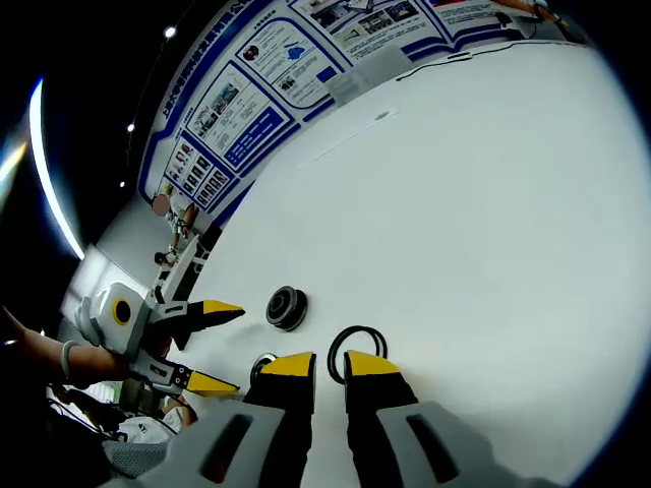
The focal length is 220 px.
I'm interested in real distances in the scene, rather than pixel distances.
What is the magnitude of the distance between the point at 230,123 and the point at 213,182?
42.36 inches

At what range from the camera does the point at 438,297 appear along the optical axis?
0.124 metres

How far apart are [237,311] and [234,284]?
0.163 metres

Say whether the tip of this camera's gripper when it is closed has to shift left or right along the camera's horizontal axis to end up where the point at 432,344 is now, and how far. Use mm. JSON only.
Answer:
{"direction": "right", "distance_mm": 57}

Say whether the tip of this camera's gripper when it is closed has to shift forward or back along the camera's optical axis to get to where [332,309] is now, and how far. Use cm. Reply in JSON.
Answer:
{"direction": "forward", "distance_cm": 5.3}

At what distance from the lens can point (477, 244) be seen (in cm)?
12.4

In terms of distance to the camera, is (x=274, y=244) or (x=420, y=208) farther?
(x=274, y=244)

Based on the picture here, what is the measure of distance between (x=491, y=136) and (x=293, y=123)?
2.365m

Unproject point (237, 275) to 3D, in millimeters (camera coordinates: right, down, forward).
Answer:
(-173, 45, 379)

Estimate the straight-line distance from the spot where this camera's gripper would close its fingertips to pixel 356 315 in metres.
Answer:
0.039

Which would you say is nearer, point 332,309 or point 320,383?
point 320,383

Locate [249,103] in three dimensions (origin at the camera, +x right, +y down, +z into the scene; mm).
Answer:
(-884, -1642, 1860)

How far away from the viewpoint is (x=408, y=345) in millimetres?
118

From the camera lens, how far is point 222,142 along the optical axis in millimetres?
2290

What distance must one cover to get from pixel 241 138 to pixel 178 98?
46.22 inches

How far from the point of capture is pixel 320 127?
0.793 m

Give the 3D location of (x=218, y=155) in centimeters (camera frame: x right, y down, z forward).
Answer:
(-151.6, -131.2, 244.9)

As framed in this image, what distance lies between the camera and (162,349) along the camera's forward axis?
18.6cm

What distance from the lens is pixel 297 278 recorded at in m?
0.242

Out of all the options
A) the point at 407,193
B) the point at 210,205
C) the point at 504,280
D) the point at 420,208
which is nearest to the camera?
the point at 504,280

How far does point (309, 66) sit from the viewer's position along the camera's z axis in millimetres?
1506

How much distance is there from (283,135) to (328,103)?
65.7 cm

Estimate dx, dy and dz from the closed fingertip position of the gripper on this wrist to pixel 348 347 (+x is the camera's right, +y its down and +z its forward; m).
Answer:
(0.010, 0.008, 0.020)

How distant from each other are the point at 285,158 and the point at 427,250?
0.835 m

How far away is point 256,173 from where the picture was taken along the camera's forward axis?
2.657 m

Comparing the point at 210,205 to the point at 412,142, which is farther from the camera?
the point at 210,205

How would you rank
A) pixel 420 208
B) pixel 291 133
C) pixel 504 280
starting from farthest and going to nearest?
pixel 291 133, pixel 420 208, pixel 504 280
